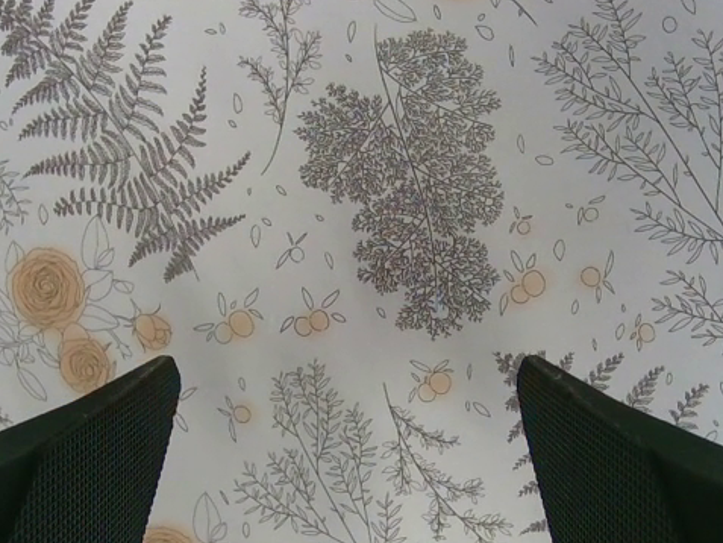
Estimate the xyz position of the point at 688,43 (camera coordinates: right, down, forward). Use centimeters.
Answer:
(13.4, -9.3, 24.7)

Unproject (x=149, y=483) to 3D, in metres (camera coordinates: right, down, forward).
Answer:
(-0.046, 0.046, 0.126)

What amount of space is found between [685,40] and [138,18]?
23.6 cm

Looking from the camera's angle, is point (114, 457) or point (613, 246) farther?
point (613, 246)

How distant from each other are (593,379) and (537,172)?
0.093 m

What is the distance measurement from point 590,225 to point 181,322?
189mm

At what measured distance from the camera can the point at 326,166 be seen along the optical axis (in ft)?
0.873

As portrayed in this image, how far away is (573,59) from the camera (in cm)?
25.2

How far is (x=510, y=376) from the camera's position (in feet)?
0.861

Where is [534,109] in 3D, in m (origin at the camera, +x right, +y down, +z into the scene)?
(0.073, -0.068, 0.255)

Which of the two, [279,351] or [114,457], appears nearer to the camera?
[114,457]

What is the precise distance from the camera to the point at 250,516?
28.0 centimetres

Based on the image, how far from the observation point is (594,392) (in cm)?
11.8

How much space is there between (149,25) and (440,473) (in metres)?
0.243

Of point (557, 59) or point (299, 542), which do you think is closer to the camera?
point (557, 59)

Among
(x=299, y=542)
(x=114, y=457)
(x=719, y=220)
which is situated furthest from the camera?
(x=299, y=542)

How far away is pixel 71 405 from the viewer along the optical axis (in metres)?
0.107

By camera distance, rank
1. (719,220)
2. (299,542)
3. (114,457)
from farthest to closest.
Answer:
(299,542), (719,220), (114,457)

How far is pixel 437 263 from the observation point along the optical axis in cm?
26.3

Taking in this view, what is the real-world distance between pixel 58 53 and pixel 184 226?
0.100 metres

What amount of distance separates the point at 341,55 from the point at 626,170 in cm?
13.1

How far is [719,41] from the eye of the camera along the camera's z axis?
0.246m

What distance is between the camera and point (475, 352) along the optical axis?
0.263m
